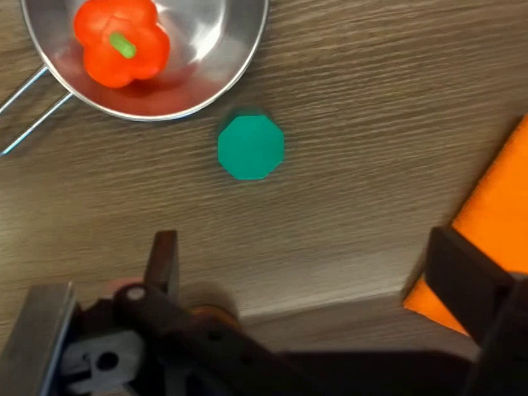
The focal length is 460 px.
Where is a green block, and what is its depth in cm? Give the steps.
Location: (251, 135)
Edges: (250, 112), (250, 179)
Apparent size = 179 − 112 = 67 px
True size ≈ 4.0 cm
Depth = focal length × true size ÷ apparent size = 460 × 4.0 ÷ 67 = 27.5 cm
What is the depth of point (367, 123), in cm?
31.2
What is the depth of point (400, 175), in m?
0.32
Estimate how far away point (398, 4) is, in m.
0.29
